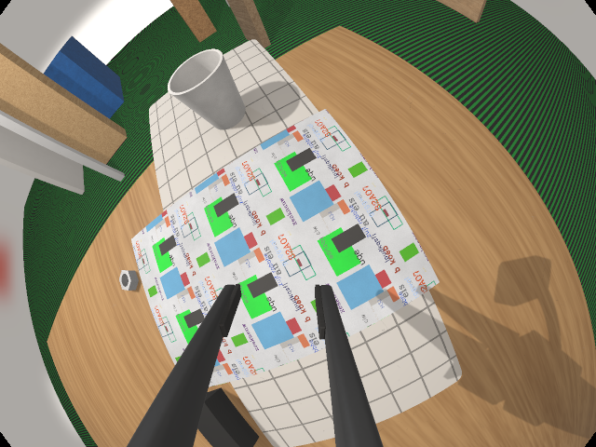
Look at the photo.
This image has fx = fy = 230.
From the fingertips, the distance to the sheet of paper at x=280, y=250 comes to 0.108 metres.
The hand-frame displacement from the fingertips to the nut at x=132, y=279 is 0.199 metres to the left, 0.079 metres down and 0.108 metres forward.
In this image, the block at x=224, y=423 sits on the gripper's left.
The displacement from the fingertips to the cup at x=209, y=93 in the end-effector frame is 0.074 metres to the left, 0.119 metres up and 0.125 metres forward.
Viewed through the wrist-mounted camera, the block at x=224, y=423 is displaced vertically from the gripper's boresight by 0.176 metres down.
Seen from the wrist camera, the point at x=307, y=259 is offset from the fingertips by 0.018 metres to the right.
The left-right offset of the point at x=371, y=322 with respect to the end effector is 0.073 metres to the right.
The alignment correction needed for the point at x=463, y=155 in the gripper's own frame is 0.182 metres to the right and 0.069 metres up.
